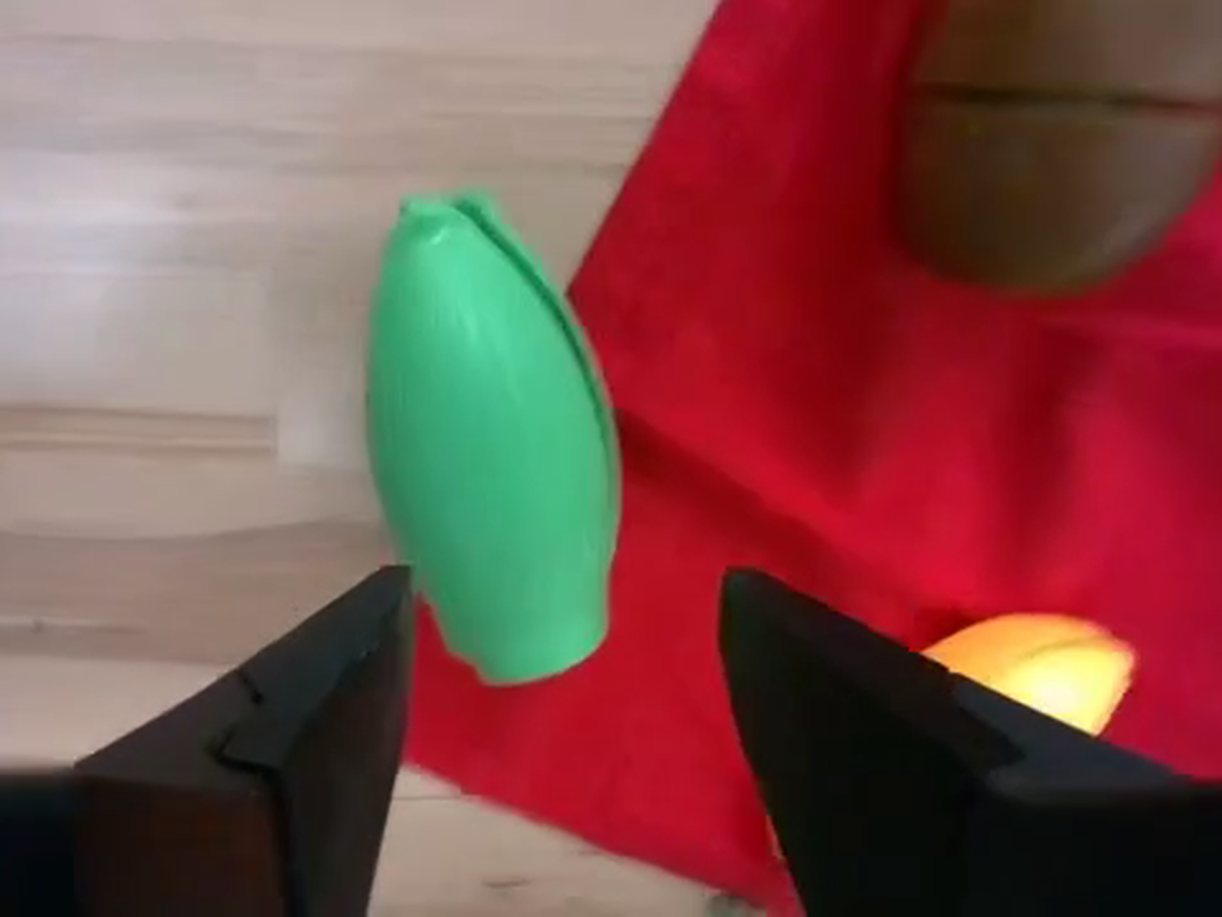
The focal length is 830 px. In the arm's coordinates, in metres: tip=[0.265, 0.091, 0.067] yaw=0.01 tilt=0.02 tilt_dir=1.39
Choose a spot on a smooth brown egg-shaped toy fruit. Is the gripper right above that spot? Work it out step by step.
Smooth brown egg-shaped toy fruit: at (1075, 98)
Going straight down, the gripper lands at: (562, 492)
Offset right in the picture ≈ 0.076 m
Offset up in the picture ≈ 0.066 m
Picture right, in the arm's axes = (cos(yaw), sin(yaw)) = (cos(0.01), sin(0.01)) = (1.000, 0.010)
Picture up, in the arm's axes = (-sin(yaw), cos(yaw)) = (-0.010, 1.000)
Move = offset right × picture right + offset up × picture up = 0.076 × (1.000, 0.010) + 0.066 × (-0.010, 1.000) = (0.075, 0.067) m
Target = tip + move = (0.265, 0.091) + (0.075, 0.067) = (0.340, 0.158) m
Length of the move = √(0.075² + 0.067²) = 0.101 m
Lined up (within 0.02 m)? 0.101 ≥ 0.02, so no
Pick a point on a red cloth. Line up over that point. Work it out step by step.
Red cloth: at (963, 454)
Going straight down, the gripper lands at: (562, 492)
Offset right in the picture ≈ 0.092 m
Offset up in the picture ≈ -0.004 m
Picture right, in the arm's axes = (cos(yaw), sin(yaw)) = (cos(0.01), sin(0.01)) = (1.000, 0.010)
Picture up, in the arm's axes = (-sin(yaw), cos(yaw)) = (-0.010, 1.000)
Move = offset right × picture right + offset up × picture up = 0.092 × (1.000, 0.010) + (-0.004) × (-0.010, 1.000) = (0.092, -0.003) m
Target = tip + move = (0.265, 0.091) + (0.092, -0.003) = (0.357, 0.088) m
Length of the move = √(0.092² + (-0.003)²) = 0.092 m
Lined up before the move (within 0.02 m)? 0.092 ≥ 0.02, so no
